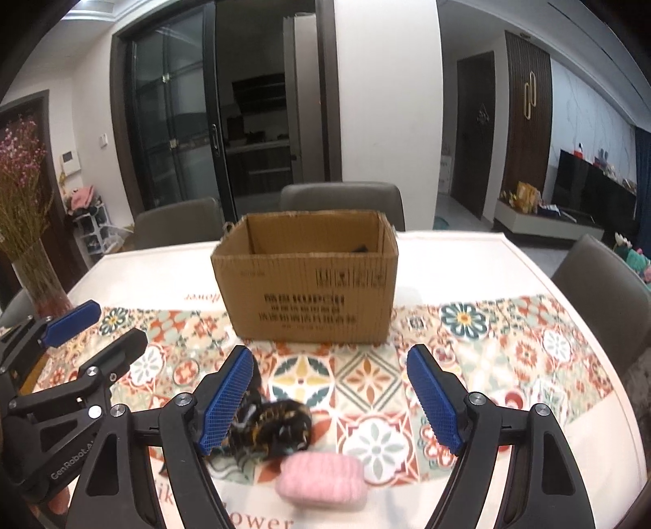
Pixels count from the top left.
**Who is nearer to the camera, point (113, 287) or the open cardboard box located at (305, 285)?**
open cardboard box located at (305, 285)

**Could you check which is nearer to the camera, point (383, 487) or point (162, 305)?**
point (383, 487)

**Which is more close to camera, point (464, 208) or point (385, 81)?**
point (385, 81)

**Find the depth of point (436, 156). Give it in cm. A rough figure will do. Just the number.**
124

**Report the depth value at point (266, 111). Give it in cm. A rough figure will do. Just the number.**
284

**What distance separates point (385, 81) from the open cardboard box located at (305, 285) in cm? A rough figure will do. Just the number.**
132

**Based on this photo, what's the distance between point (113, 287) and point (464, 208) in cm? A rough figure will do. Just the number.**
347

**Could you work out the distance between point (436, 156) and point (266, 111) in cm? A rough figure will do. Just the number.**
274

